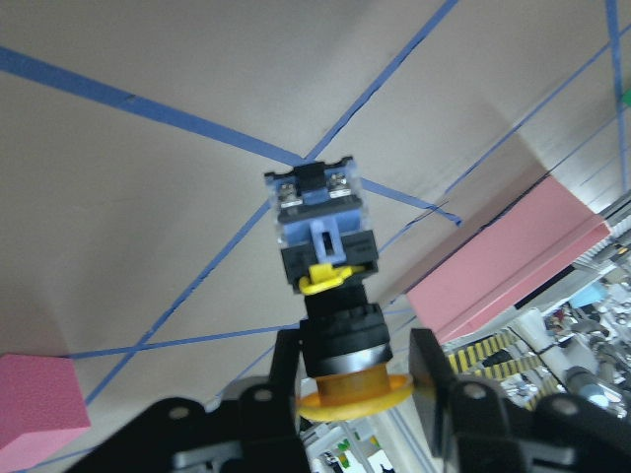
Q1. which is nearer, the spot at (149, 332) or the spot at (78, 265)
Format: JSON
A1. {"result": "spot at (78, 265)"}

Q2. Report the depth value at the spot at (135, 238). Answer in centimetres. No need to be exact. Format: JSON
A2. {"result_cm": 30}

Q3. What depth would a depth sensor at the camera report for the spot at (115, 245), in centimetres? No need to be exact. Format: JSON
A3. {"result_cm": 29}

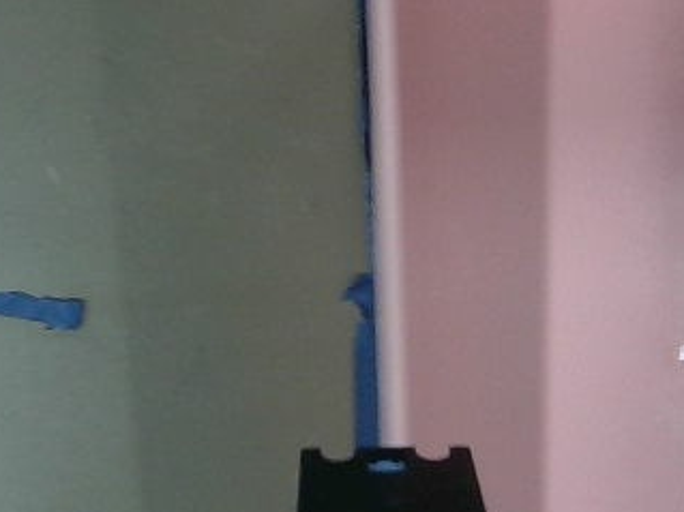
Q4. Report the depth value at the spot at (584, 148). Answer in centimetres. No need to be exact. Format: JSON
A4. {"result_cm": 35}

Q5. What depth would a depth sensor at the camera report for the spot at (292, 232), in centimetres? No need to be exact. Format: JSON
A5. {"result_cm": 35}

